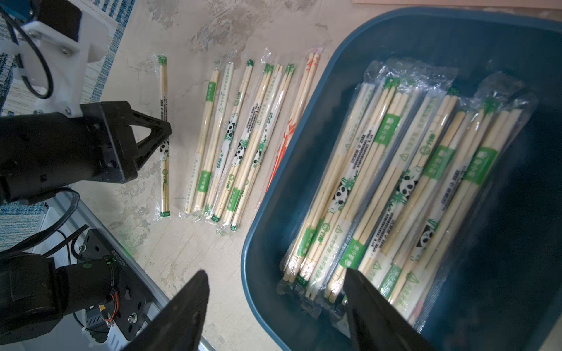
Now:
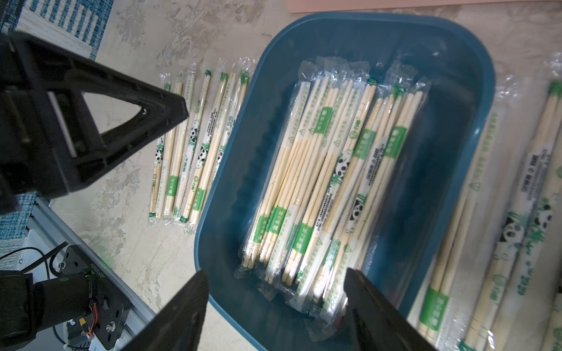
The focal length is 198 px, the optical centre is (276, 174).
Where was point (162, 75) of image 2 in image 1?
[196, 61]
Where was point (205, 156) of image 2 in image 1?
[242, 154]
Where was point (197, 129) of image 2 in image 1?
[234, 123]
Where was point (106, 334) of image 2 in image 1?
[128, 324]
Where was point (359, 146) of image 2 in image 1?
[432, 164]
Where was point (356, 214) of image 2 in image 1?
[424, 241]
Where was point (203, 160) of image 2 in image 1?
[240, 157]
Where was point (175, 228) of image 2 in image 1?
[205, 226]
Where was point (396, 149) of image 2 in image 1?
[481, 173]
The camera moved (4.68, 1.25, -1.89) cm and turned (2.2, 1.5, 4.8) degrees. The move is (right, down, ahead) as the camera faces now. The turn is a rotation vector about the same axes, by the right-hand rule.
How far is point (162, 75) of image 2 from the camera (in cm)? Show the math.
Same point in image 1: (196, 61)
Lens distortion: small, but non-square pixels can throw off triangulation
Estimated depth: about 34.0 cm
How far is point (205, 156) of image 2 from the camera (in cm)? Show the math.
Same point in image 1: (242, 154)
Lens distortion: small
With the camera's turn undone = (242, 154) rotated by (-2.2, -1.5, -4.8) degrees = (236, 165)
Parallax in x = 236 - 205 = 31 px
Pixels from centre = 236 - 276 = -40 px
Depth = (focal length * move right - pixels from centre * move ahead) / parallax = (198 * 4.68 - (-40) * (-1.89)) / 31 = (926.64 - 75.6) / 31 = 851.04 / 31 = 27.5 cm
